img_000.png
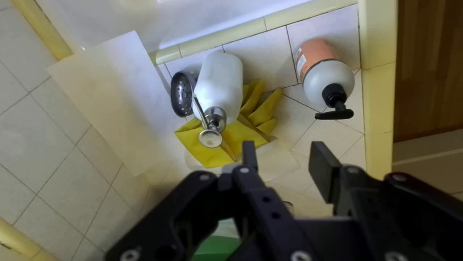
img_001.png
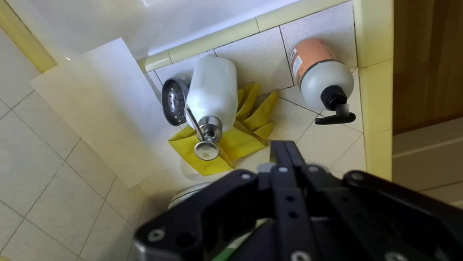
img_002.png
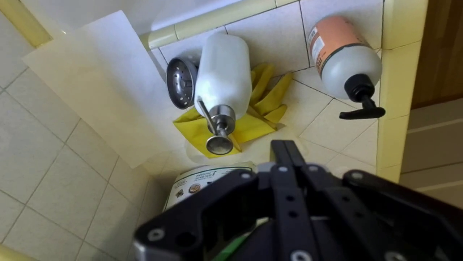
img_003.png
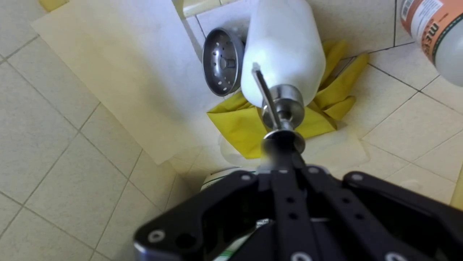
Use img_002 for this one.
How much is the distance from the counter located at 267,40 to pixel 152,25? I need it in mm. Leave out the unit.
179
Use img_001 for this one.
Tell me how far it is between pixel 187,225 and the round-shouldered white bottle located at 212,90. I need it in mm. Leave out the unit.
268
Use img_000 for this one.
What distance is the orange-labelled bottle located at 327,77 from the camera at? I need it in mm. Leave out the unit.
343
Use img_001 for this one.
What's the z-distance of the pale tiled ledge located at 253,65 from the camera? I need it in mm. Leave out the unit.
447
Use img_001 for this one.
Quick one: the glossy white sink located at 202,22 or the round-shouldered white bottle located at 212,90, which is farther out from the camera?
glossy white sink
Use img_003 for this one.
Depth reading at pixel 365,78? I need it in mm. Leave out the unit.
355
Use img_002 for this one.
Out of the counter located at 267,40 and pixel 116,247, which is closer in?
counter located at 267,40
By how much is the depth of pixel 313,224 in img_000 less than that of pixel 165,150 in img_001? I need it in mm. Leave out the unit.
459
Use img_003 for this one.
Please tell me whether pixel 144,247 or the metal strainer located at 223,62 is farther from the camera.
metal strainer located at 223,62
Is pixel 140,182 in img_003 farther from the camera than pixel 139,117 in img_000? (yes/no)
no
